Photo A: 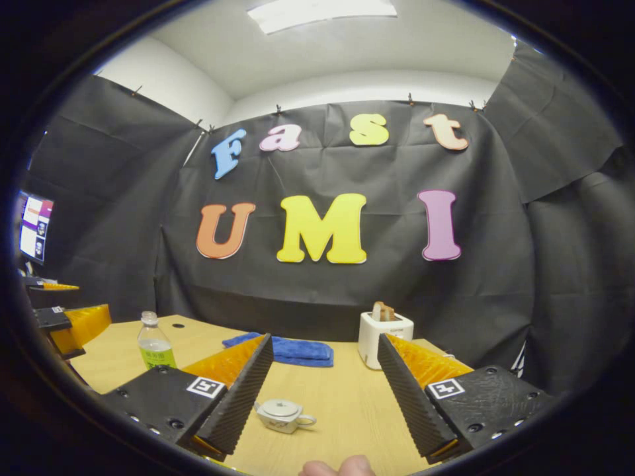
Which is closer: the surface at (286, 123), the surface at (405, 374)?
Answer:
The surface at (405, 374)
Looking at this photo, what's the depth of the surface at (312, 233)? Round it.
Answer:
Approx. 82 centimeters
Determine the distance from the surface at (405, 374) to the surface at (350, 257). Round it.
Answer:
Approx. 68 centimeters
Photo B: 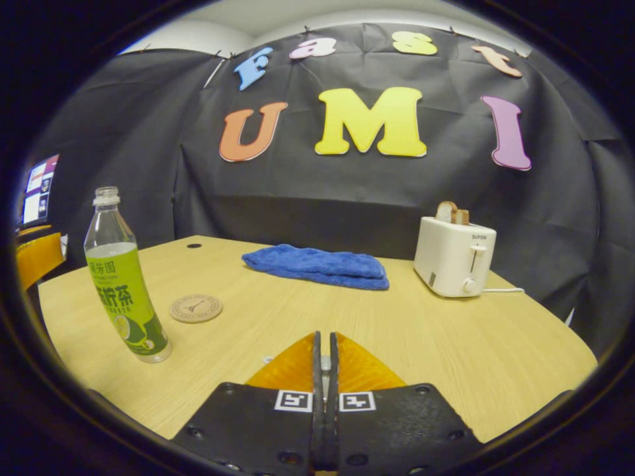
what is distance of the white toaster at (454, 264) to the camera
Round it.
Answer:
Approx. 33 centimeters
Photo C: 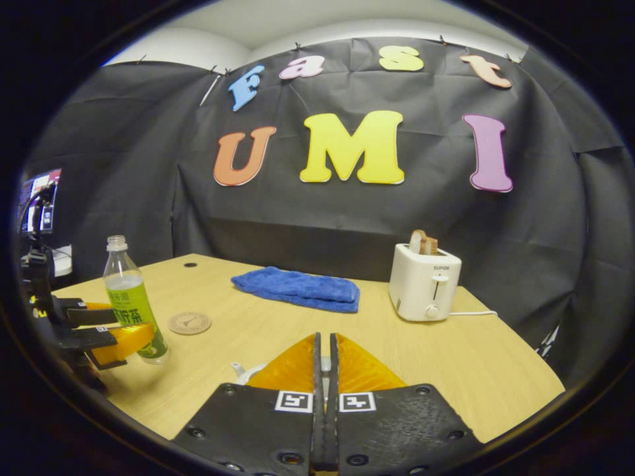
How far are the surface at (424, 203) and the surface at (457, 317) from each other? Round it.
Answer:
Approx. 37 centimeters
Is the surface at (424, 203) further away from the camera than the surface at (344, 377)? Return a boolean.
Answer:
True
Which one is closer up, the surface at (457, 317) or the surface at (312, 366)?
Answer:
The surface at (312, 366)
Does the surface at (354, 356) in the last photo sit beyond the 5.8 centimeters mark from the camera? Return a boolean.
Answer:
True
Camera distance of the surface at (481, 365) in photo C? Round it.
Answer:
Approx. 19 centimeters
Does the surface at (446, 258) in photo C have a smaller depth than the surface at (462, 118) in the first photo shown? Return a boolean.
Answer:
True
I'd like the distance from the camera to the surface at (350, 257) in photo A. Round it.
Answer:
Approx. 76 centimeters
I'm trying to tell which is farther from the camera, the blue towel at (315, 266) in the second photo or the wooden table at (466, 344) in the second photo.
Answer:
The blue towel
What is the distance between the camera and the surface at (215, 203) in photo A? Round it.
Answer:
Approx. 99 centimeters
